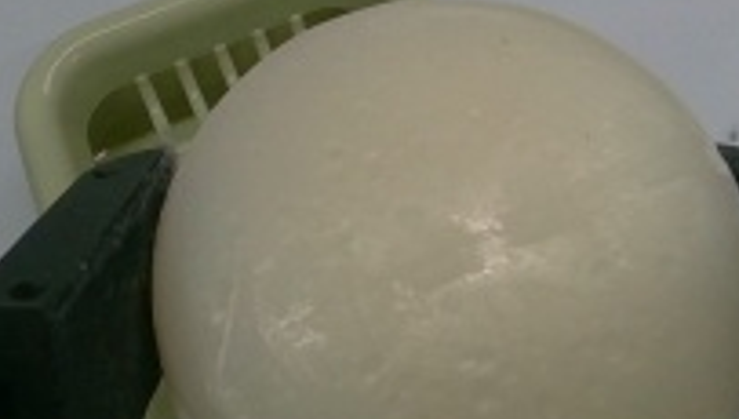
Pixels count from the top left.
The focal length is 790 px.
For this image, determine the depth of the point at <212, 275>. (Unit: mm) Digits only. 76
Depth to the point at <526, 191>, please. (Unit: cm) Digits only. 7
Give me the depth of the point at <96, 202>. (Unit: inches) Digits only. 3
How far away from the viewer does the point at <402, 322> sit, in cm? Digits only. 7
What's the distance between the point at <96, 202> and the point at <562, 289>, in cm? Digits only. 5
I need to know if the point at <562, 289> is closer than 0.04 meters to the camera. No.
